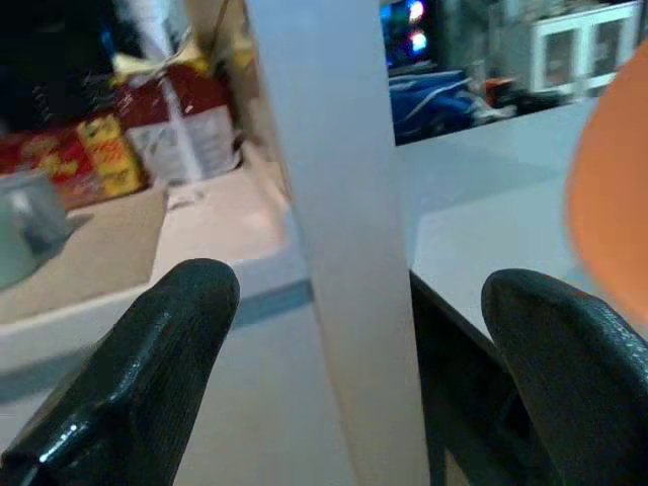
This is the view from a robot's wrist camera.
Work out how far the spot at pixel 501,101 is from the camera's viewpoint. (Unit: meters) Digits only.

1.021

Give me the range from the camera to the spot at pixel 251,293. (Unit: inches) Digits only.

13.5

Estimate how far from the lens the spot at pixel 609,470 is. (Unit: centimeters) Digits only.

6.3

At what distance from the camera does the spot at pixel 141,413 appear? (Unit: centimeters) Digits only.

5.9

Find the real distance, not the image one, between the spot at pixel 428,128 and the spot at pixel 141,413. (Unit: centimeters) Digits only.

101.0

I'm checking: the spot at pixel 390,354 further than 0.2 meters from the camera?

yep

